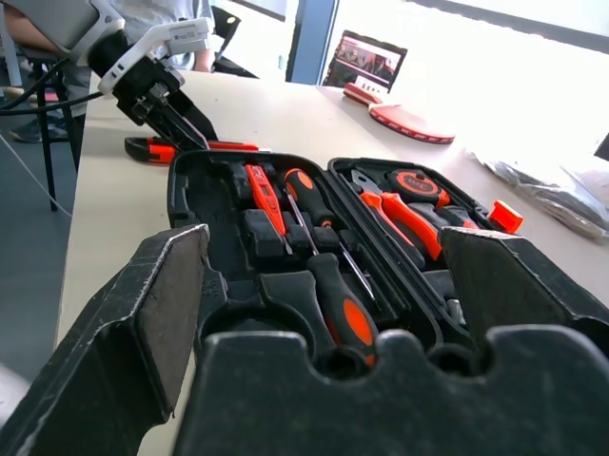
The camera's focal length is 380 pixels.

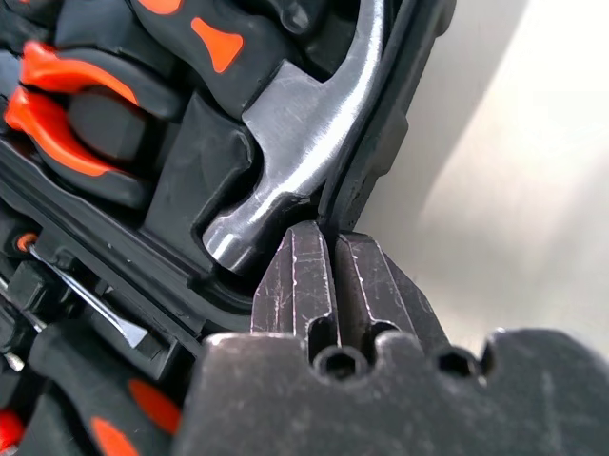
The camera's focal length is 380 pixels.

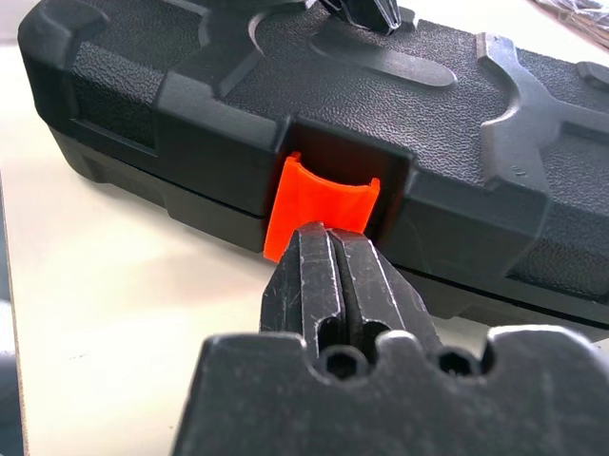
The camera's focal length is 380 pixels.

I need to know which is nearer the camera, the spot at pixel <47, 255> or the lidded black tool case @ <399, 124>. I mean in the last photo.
The lidded black tool case @ <399, 124>.
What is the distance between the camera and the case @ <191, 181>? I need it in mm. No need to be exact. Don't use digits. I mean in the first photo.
Three hundred one millimetres.
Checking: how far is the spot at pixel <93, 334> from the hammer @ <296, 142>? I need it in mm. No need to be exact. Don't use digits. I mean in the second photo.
One hundred twenty-four millimetres.
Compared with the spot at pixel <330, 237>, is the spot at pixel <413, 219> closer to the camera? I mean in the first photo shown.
No.
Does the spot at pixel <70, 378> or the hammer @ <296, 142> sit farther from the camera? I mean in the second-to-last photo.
The spot at pixel <70, 378>.
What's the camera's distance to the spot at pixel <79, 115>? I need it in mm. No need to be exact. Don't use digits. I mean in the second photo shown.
One hundred forty-four millimetres.
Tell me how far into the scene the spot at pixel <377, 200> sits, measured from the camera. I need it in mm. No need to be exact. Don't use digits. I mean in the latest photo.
One hundred ten millimetres.
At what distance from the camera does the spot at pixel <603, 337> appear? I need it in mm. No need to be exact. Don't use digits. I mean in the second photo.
One hundred eighteen millimetres.
